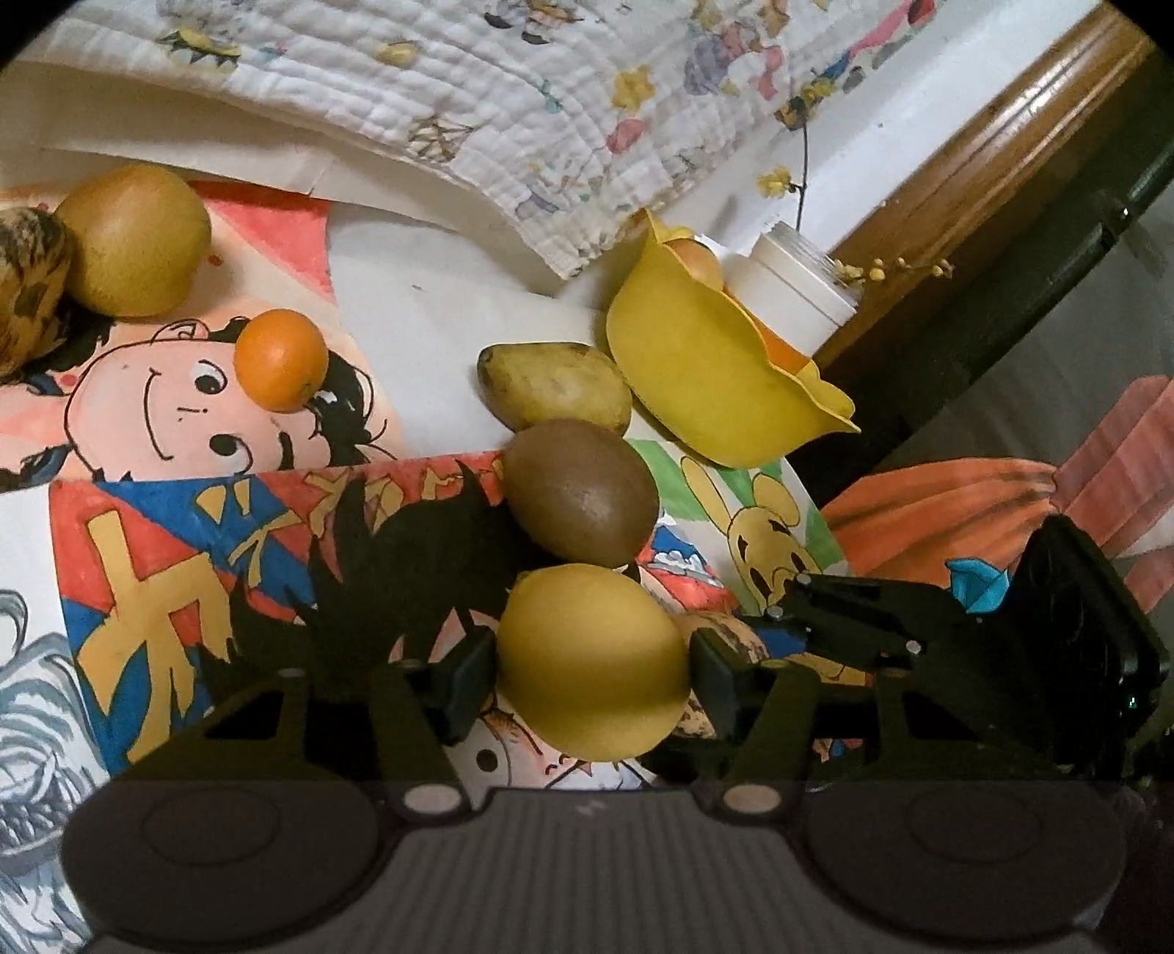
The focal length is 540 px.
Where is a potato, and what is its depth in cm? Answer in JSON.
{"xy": [555, 386], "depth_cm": 23.0}
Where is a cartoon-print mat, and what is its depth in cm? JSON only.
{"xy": [221, 529], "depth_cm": 12.7}
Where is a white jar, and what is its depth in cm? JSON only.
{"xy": [797, 283], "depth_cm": 30.3}
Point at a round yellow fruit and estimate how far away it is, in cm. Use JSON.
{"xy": [591, 665], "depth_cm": 12.8}
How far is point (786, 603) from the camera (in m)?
0.228
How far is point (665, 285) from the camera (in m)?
0.312
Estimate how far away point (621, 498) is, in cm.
20.4
